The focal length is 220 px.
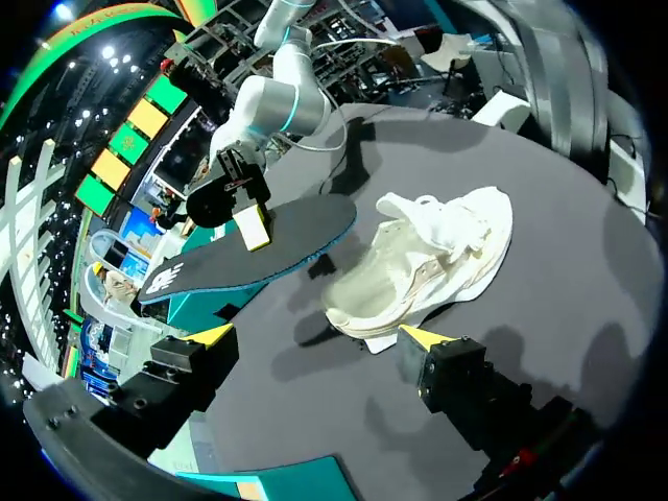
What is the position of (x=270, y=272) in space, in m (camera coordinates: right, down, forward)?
(-0.043, 0.018, 0.165)

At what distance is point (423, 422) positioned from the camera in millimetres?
190

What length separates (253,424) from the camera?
0.319m

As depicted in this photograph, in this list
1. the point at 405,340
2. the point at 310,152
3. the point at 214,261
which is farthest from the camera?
the point at 310,152

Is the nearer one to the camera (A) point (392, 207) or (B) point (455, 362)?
(B) point (455, 362)

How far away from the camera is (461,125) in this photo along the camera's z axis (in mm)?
381

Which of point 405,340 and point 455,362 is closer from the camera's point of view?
point 455,362

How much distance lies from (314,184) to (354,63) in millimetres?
2244

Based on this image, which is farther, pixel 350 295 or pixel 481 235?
pixel 350 295

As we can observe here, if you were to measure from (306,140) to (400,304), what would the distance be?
855 mm

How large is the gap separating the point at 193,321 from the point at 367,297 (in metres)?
0.470

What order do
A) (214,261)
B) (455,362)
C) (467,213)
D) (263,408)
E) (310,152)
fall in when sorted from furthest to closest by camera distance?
1. (310,152)
2. (263,408)
3. (467,213)
4. (214,261)
5. (455,362)

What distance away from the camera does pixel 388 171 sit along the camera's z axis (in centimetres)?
45.5

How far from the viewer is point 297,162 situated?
781 millimetres

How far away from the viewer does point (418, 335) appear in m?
0.090

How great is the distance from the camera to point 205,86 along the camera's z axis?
1.998 meters

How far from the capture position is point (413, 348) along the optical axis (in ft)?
0.277

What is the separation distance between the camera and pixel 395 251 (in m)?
0.273

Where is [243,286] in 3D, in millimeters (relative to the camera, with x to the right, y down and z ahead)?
(-64, 28, 161)

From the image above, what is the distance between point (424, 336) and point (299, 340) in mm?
323

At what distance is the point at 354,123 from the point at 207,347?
2.611ft

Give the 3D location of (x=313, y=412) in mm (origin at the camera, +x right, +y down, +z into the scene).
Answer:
(-21, 255, 277)
